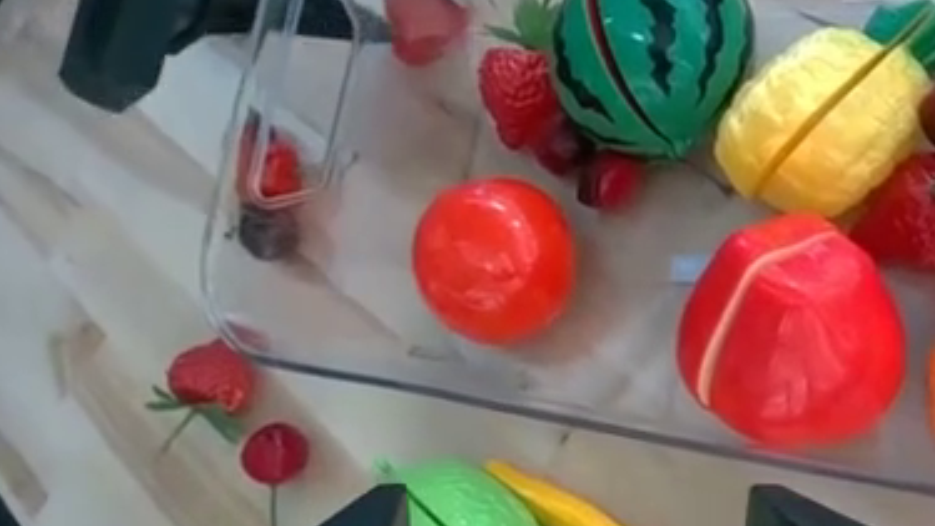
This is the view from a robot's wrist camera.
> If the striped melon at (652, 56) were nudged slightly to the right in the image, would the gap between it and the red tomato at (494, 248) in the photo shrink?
no
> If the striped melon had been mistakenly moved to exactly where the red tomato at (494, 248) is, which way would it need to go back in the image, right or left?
right
